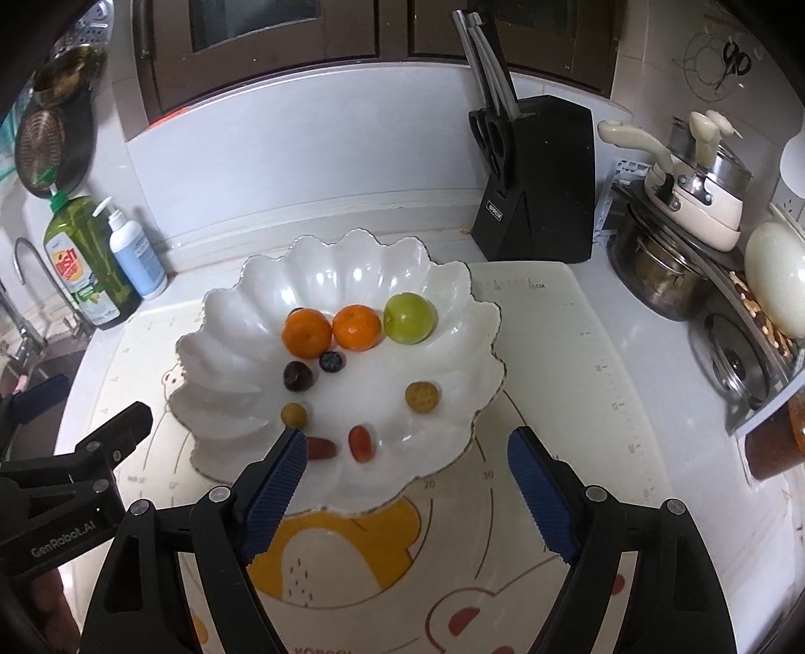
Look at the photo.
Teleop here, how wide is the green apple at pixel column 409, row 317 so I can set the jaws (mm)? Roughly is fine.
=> 50
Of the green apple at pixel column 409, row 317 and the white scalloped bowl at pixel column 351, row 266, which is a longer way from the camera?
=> white scalloped bowl
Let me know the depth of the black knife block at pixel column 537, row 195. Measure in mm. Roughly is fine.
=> 305
